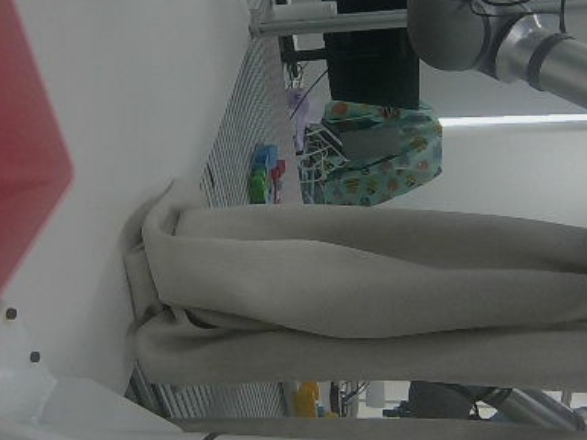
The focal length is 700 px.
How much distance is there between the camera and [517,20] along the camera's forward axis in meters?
1.067

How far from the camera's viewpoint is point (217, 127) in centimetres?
132.6

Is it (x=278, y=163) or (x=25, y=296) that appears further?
(x=278, y=163)

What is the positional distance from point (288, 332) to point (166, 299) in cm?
16.0

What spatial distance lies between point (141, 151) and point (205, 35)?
1.291 feet

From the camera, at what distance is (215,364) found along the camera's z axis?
88.9cm

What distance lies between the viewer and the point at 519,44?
106.7 cm

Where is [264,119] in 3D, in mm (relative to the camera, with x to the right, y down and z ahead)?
(-73, -254, 1754)

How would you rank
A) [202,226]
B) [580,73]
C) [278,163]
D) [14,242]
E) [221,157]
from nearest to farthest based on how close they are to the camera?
1. [14,242]
2. [202,226]
3. [580,73]
4. [221,157]
5. [278,163]

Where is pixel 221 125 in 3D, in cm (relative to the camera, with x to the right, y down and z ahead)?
(-13.9, -18.4, 135.1)

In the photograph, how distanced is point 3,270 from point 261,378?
493 millimetres

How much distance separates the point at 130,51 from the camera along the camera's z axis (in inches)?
35.61

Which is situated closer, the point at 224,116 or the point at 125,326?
the point at 125,326

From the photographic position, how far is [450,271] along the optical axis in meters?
0.888

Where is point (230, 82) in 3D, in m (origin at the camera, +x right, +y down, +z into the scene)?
(-0.128, -0.281, 1.420)

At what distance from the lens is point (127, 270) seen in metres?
0.891

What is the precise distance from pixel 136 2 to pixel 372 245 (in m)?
0.456

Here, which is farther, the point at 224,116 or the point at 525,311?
the point at 224,116

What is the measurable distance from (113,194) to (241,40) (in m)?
0.776

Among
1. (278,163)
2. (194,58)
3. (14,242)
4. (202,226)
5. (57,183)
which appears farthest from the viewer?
(278,163)

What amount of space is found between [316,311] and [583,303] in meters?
0.323

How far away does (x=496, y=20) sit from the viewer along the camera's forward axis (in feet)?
3.453

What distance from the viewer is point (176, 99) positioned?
1085mm
